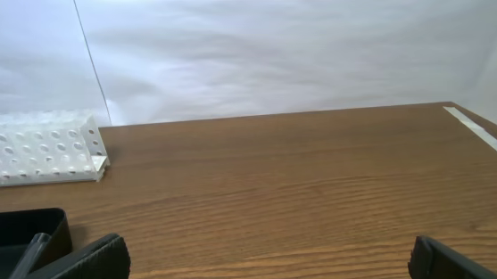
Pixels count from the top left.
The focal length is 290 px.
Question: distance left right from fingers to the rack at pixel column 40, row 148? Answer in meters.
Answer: 0.326 meters to the left.

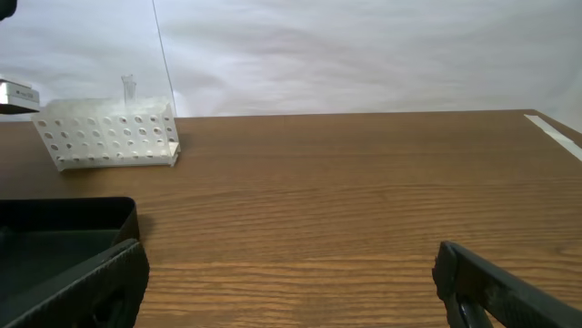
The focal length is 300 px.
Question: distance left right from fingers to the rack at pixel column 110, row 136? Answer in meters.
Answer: 0.276 meters to the left.

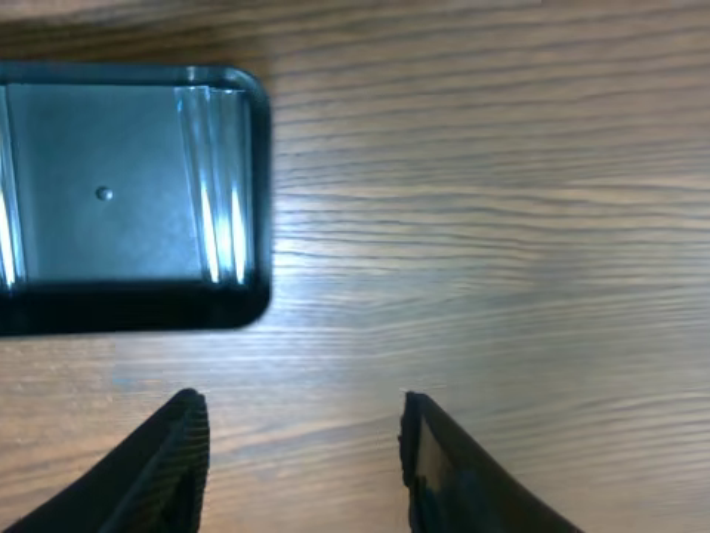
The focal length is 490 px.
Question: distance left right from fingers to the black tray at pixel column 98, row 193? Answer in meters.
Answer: 0.116 meters to the left.

